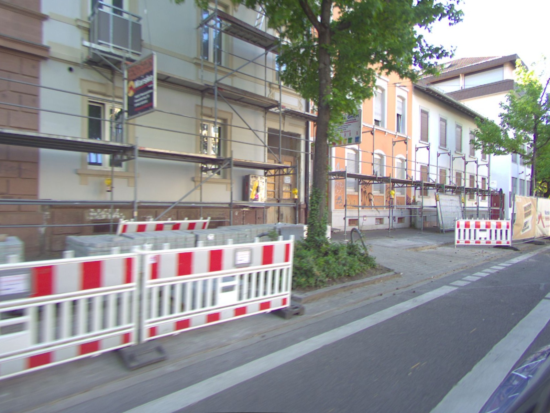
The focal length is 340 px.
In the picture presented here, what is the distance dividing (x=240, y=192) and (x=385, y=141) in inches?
383

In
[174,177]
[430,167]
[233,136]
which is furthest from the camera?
[430,167]

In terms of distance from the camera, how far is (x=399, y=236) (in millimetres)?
14041

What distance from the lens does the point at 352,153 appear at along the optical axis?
16.2m

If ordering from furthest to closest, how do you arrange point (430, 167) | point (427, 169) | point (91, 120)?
1. point (430, 167)
2. point (427, 169)
3. point (91, 120)

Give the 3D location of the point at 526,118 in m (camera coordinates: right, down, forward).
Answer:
(15.09, -5.13, 21.79)

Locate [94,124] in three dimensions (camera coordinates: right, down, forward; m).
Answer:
(-4.65, -2.03, 8.43)

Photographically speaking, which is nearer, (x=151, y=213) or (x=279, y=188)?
(x=151, y=213)

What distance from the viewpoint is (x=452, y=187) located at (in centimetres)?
2111

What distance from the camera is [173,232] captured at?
6609 millimetres

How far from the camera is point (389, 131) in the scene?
1843cm

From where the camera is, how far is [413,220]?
19935 mm

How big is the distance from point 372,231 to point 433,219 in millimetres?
8528

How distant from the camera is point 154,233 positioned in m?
6.25

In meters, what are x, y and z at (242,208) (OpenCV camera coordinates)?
(-1.12, 0.06, 11.42)

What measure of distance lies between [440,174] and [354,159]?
9.27 meters

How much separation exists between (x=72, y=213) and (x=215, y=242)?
375 cm

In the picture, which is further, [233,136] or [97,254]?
[233,136]

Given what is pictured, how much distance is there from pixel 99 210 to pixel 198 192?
2908mm

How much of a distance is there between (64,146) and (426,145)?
19.8 m

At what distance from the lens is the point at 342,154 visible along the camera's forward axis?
1533 cm

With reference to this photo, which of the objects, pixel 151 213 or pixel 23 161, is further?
pixel 151 213

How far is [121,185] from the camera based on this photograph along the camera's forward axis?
28.3 feet
